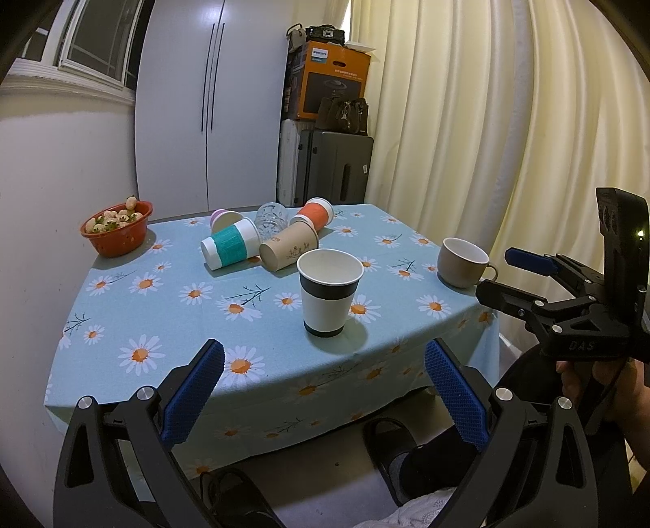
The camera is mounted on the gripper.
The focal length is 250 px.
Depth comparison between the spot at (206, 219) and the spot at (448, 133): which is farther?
The spot at (448, 133) is further away.
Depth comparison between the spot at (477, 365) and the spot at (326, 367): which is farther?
The spot at (477, 365) is further away.
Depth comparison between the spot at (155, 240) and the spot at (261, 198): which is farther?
The spot at (261, 198) is further away.
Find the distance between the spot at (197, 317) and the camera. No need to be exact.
30 cm.
